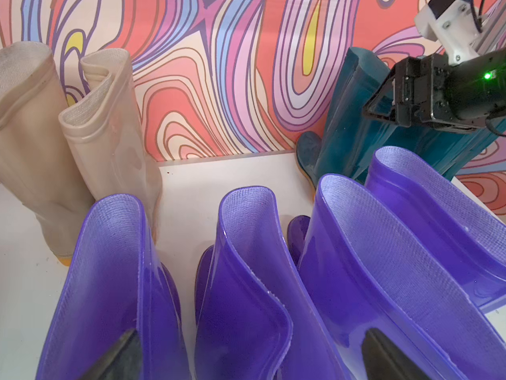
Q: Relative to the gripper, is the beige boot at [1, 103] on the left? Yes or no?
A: yes
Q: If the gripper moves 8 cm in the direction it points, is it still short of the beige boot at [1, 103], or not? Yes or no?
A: yes
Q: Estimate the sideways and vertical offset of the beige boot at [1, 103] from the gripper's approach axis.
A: left by 22.9 cm, up by 4.7 cm
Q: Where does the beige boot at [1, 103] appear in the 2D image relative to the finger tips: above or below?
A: above
